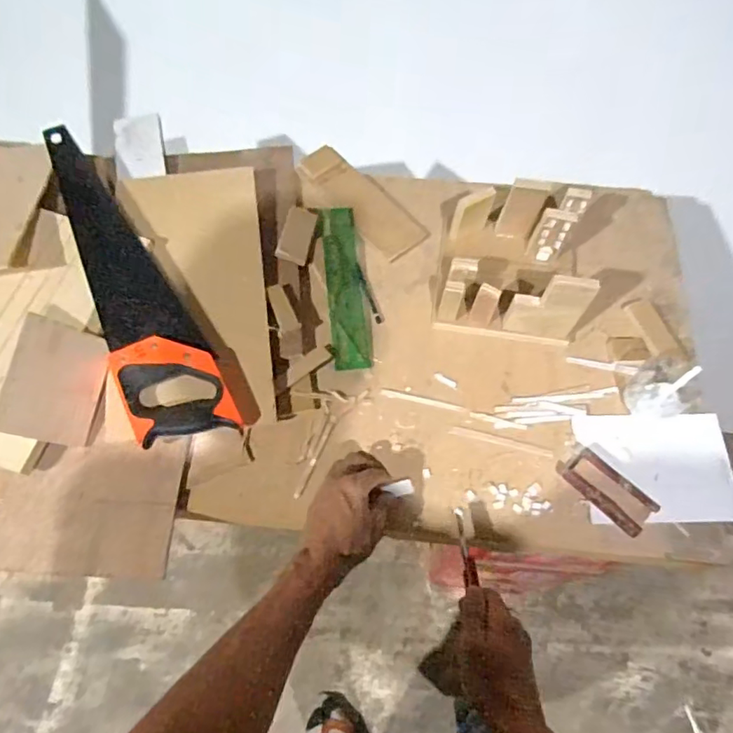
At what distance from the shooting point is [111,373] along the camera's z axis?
1.967ft

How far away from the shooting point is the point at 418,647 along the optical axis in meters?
1.13

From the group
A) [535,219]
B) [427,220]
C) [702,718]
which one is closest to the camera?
[535,219]

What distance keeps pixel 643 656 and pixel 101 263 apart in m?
1.32

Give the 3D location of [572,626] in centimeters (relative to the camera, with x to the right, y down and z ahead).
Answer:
(45.8, 57.8, 120.7)

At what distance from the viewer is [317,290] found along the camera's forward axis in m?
0.71

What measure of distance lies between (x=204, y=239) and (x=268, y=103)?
0.87m

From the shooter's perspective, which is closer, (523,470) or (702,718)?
(523,470)

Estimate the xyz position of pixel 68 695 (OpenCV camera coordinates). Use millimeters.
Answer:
(-614, 678, 1117)

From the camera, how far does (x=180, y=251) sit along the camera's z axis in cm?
68.5

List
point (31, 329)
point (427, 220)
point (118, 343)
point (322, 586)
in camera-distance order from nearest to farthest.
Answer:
point (322, 586), point (31, 329), point (118, 343), point (427, 220)

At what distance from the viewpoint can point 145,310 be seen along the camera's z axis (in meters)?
0.64

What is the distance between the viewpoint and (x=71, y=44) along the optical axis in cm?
110.1

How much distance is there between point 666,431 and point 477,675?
0.36m

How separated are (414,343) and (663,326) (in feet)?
1.06

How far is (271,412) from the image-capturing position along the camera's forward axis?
0.61 m

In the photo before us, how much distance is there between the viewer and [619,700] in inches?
45.07

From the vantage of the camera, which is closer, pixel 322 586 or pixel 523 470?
pixel 322 586

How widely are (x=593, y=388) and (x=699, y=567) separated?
37.87 inches

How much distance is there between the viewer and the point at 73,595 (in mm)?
1196

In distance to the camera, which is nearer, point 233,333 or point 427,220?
point 233,333

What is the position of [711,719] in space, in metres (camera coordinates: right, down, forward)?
(0.692, 0.708, 1.088)

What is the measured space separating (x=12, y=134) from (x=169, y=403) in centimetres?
87.4
